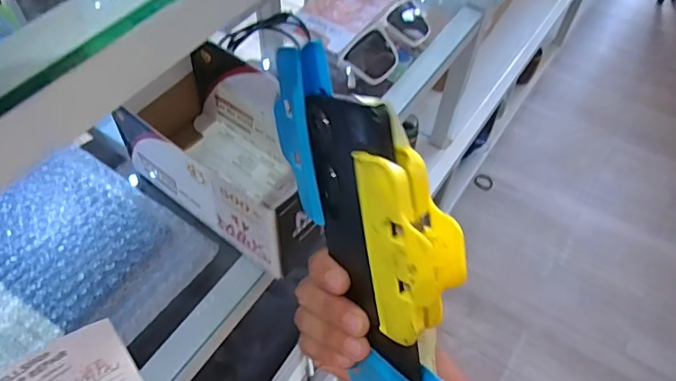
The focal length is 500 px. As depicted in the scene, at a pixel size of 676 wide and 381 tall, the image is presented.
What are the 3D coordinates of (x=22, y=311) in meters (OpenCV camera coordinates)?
(-0.226, 0.087, 0.355)

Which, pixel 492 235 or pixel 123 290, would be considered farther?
pixel 492 235

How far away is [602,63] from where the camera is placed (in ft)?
4.53

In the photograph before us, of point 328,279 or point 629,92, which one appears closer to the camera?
point 328,279

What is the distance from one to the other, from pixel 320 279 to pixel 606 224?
980 mm

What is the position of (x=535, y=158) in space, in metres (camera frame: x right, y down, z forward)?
(0.470, -0.074, 1.189)

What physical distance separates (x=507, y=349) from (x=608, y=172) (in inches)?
20.17

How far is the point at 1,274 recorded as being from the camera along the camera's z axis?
0.37 metres

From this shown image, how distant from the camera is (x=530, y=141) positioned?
47.76 inches

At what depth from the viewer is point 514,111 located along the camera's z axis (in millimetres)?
1231

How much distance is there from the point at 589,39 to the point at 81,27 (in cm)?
151.8

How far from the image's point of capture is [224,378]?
0.49 meters

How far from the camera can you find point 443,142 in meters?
0.80

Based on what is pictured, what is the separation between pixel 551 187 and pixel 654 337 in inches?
14.65

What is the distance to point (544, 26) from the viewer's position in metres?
1.00

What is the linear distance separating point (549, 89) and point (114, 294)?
4.076 feet

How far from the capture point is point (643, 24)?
1451 millimetres

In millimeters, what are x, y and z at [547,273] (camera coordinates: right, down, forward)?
(433, 172, 1017)

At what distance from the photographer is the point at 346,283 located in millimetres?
288

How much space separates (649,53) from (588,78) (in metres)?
0.23

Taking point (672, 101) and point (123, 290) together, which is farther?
point (672, 101)

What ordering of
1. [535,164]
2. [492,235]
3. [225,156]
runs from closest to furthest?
[225,156]
[492,235]
[535,164]

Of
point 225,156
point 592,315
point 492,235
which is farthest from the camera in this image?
point 492,235
